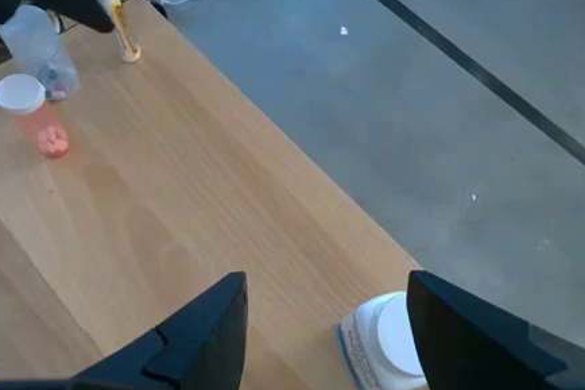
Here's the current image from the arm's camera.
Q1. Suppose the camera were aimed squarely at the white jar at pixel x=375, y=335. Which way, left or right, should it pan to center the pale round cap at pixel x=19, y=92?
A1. Left

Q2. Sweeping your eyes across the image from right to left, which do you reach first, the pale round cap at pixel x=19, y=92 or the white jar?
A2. The white jar

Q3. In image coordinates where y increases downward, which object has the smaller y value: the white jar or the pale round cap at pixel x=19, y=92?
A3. The pale round cap

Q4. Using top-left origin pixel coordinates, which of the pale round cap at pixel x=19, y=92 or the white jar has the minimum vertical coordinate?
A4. The pale round cap

